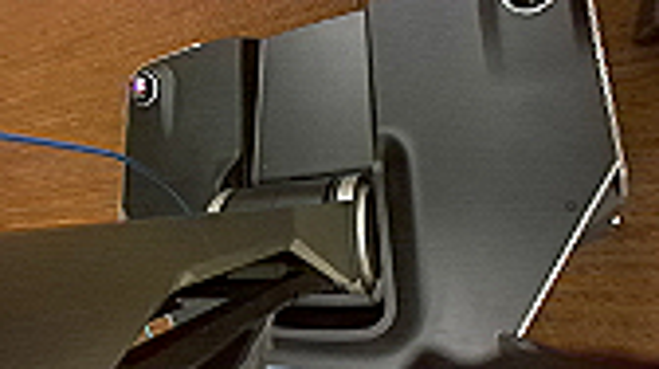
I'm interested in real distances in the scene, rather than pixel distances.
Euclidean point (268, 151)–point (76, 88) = 818 millimeters.
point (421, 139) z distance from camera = 396 millimeters.
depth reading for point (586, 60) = 353 millimeters.
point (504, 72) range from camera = 381 millimeters.
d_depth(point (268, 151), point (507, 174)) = 132 millimeters.
